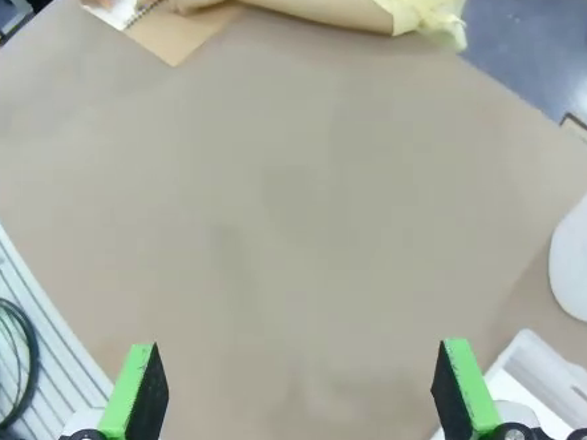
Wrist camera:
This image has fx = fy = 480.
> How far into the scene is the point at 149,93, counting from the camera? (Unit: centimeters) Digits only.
63.7
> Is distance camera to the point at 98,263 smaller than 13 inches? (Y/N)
N
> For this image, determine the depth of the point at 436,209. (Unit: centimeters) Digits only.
52.9
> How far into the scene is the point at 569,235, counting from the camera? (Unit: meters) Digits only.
0.436
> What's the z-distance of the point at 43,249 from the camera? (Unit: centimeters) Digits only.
57.2
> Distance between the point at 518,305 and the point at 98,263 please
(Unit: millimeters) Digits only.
488
